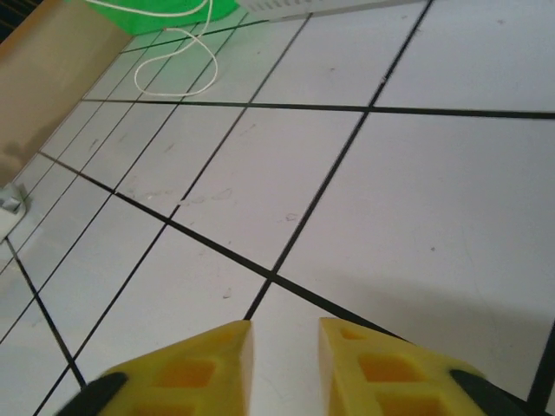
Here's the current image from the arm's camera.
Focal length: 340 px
Q: How far must I translate sideways so my jaws align with the white basket near (278, 12)?
A: Left: 2 millimetres
Q: Where along the depth axis is the white basket near (278, 12), counting from the camera?
[1] 274 millimetres
[2] 141 millimetres
A: 1
Q: In the hand cam, gripper up or down to aim squarely at the white basket near (278, 12)?
[1] up
[2] down
A: 1
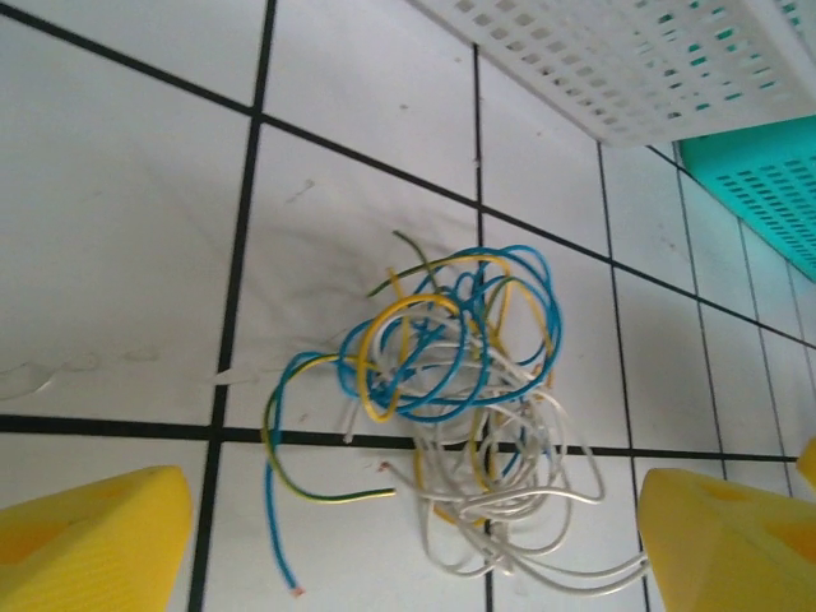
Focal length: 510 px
Q: How far must I translate sideways so my jaws align with the teal basket near (757, 171)?
[1] left: 234 millimetres
[2] right: 234 millimetres
A: 2
Q: Where along the depth axis is the teal basket near (757, 171), counting from the camera?
[1] 335 millimetres
[2] 539 millimetres
[3] 865 millimetres
A: 1
Q: In the hand cam, gripper up or down to aim squarely at the white basket near (641, 70)?
[1] down
[2] up
A: 2
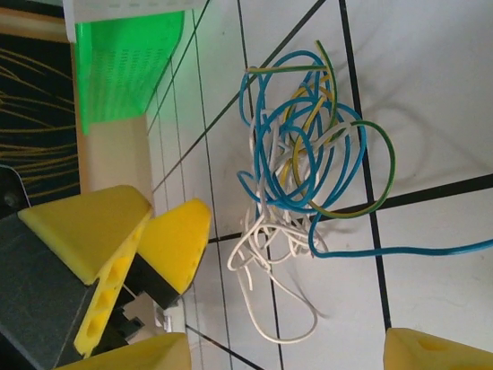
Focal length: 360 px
Q: How far must I translate sideways so my jaws align with the green basket near (123, 54)?
[1] right: 161 millimetres
[2] left: 161 millimetres
A: 2
Q: Where along the depth axis is the green basket near (123, 54), counting from the camera?
[1] 359 millimetres
[2] 206 millimetres
[3] 118 millimetres
A: 1
Q: In the hand cam, gripper up or down to aim squarely at the green basket near (123, 54)?
[1] up
[2] down
A: 1
